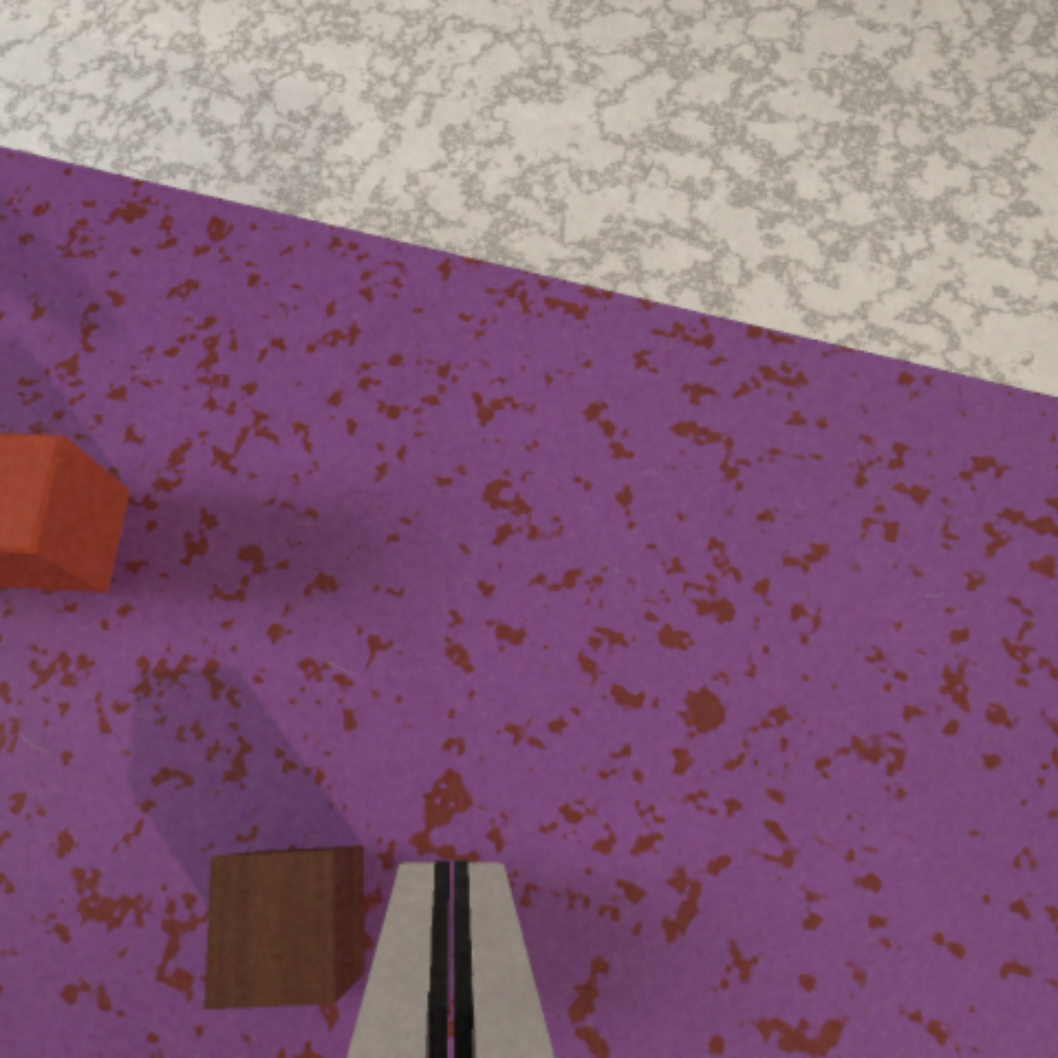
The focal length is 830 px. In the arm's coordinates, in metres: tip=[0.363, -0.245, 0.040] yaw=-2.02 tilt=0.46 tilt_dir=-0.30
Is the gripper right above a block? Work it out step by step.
Block: at (285, 926)
Spot straight below the gripper: (485, 848)
Offset right in the picture ≈ -0.049 m
Offset up in the picture ≈ -0.018 m
Picture right, in the arm's axes = (cos(yaw), sin(yaw)) = (cos(-2.02), sin(-2.02)) = (-0.434, -0.901)
Picture up, in the arm's axes = (-sin(yaw), cos(yaw)) = (0.901, -0.434)
Move = offset right * picture right + offset up * picture up = -0.049 * (-0.434, -0.901) + (-0.018) * (0.901, -0.434) = (0.005, 0.052) m
Goal = tip + move = (0.363, -0.245) + (0.005, 0.052) = (0.368, -0.193) m
Length of the move = sqrt(0.005^2 + 0.052^2) = 0.052 m
Lined up (within 0.02 m)? 0.052 >= 0.02, so no
